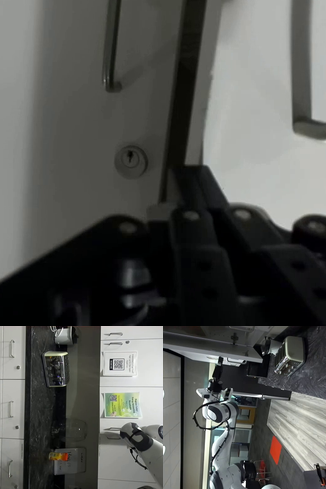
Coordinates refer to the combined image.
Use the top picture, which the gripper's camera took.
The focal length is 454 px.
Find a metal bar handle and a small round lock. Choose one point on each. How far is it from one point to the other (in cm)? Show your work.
Metal bar handle: at (114, 7), depth ≈ 29.7 cm
Small round lock: at (133, 163), depth ≈ 32.4 cm
Gap across the image ≈ 10.4 cm
Depth gap = 32.4 - 29.7 = 2.7 cm
Straight-line distance = sqrt(gap across the image^2 + depth gap^2) = sqrt(10.4^2 + 2.7^2) = 10.7 cm
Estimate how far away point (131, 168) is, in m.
0.325
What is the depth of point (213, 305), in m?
0.084
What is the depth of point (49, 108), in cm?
33.2
